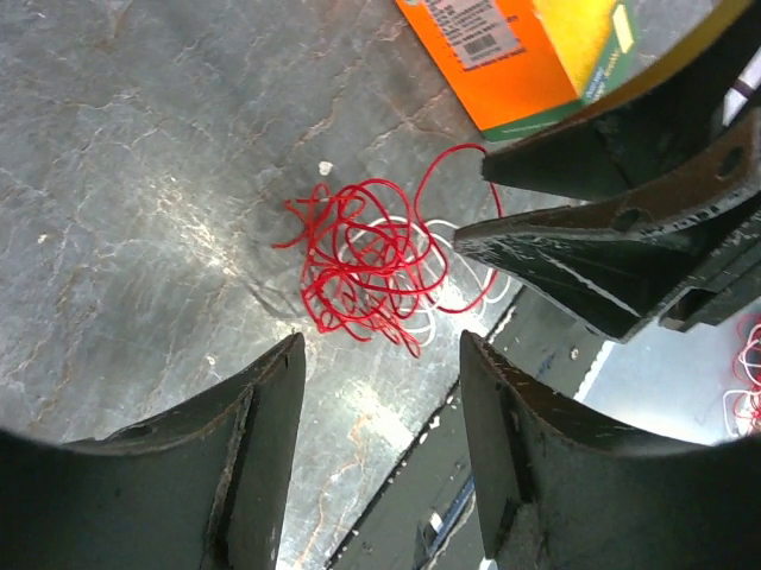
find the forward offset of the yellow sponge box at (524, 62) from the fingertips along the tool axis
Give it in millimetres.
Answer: 135mm from the fingertips.
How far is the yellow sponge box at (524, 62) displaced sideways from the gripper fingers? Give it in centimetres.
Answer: 6.6cm to the right or so.
